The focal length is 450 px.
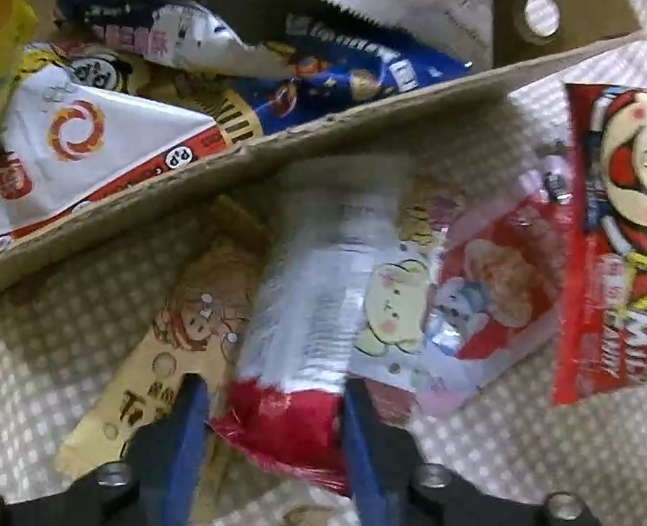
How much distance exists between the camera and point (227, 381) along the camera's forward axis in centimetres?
13.2

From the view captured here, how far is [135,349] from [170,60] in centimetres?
9.8

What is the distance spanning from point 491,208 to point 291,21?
10.7 cm

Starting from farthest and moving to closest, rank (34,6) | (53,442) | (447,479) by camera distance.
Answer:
1. (34,6)
2. (53,442)
3. (447,479)

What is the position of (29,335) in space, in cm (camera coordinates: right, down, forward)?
(-10.6, 2.6, 13.8)

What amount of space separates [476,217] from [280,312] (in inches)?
3.64

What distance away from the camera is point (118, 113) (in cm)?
11.0

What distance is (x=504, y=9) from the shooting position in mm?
181

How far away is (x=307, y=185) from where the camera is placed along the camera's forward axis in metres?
0.147

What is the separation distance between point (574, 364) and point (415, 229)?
0.241 ft

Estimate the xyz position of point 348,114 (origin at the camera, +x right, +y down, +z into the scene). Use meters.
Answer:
(0.006, -0.031, 0.090)

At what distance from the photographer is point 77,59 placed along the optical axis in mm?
128

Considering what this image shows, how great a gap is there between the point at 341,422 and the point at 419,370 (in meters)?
0.048

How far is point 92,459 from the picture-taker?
0.117 m

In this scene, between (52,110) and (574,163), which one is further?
(574,163)

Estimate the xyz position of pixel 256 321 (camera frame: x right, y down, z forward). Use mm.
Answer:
(-20, 17, 133)

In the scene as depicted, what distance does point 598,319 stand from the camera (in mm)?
120

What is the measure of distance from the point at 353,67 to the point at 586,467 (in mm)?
179

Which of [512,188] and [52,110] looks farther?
[512,188]

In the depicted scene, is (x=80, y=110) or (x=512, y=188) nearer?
(x=80, y=110)

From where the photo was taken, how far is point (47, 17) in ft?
0.505

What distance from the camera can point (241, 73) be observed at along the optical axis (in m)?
0.130

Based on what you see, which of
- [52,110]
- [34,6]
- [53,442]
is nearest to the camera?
[52,110]
